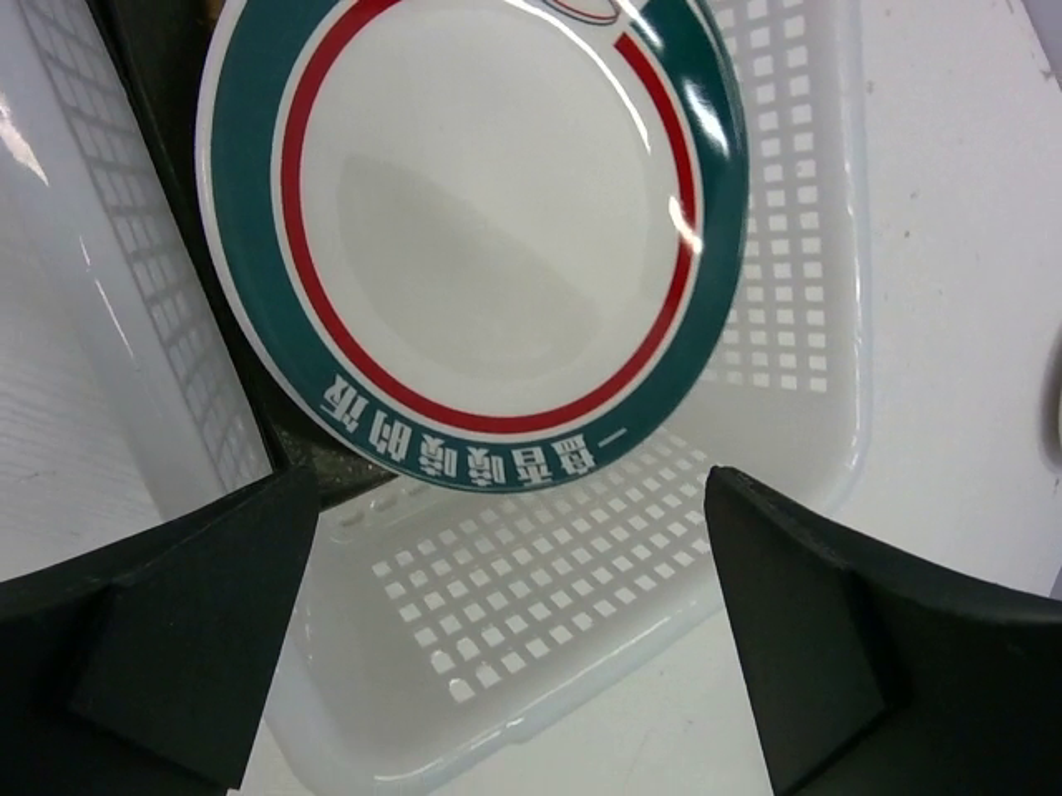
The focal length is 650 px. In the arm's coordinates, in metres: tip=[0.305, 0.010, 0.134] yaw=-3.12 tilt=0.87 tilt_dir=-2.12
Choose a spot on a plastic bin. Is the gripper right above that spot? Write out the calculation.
Plastic bin: pixel (797, 332)
Spot straight below the gripper: (405, 427)
Error right in the image ~ 0.173 m
Error up in the image ~ 0.023 m
Image right, in the arm's axes = (cos(yaw), sin(yaw)) = (cos(-3.12), sin(-3.12)) = (-1.000, -0.022)
Image up, in the arm's axes = (-sin(yaw), cos(yaw)) = (0.022, -1.000)
Move = error right * image right + error up * image up = 0.173 * (-1.000, -0.022) + 0.023 * (0.022, -1.000) = (-0.172, -0.027) m
Target = tip + move = (0.305, 0.010) + (-0.172, -0.027) = (0.133, -0.017) m
Distance to move = sqrt((-0.172)**2 + (-0.027)**2) = 0.174 m
Lined up (within 0.02 m)? 0.174 >= 0.02, so no
